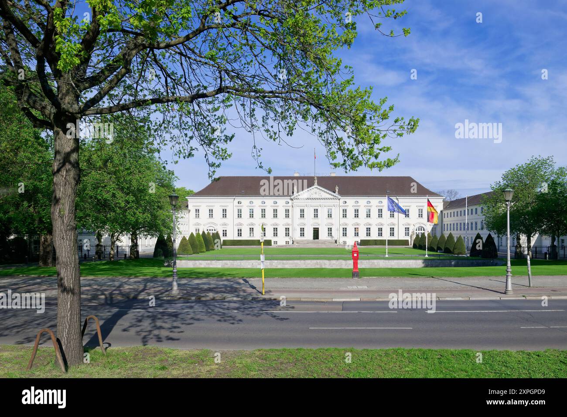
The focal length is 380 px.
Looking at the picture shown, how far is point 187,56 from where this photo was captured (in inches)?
333

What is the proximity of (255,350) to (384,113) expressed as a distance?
553 centimetres

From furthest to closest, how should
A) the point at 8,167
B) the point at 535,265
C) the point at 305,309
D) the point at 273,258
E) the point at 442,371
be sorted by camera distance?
the point at 273,258
the point at 535,265
the point at 8,167
the point at 305,309
the point at 442,371

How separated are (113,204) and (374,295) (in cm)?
2204

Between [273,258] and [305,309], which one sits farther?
[273,258]

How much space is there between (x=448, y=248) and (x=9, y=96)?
5259 centimetres

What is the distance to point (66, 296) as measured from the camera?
7277 mm

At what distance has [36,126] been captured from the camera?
26.1 ft

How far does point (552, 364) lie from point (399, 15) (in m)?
7.04

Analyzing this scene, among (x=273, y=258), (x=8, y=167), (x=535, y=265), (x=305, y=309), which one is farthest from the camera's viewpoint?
(x=273, y=258)

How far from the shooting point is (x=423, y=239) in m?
64.0

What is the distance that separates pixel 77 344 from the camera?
7.25 metres

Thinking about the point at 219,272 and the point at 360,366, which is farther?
the point at 219,272

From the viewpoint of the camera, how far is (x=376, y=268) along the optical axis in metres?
29.2

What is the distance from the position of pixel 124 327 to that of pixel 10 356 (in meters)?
3.63

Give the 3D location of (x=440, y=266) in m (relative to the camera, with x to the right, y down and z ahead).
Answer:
(13.50, 4.98, 32.53)

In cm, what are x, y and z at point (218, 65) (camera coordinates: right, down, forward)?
(-136, -298, 786)

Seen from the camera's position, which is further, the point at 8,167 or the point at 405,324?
the point at 8,167

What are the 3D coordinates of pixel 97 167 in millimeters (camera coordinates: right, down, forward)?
(-14947, -3312, 30359)

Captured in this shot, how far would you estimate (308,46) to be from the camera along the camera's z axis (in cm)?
742

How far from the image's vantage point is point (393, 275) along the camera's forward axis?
78.7 feet

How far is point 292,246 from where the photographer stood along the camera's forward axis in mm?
70875

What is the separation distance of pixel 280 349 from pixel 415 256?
1401 inches
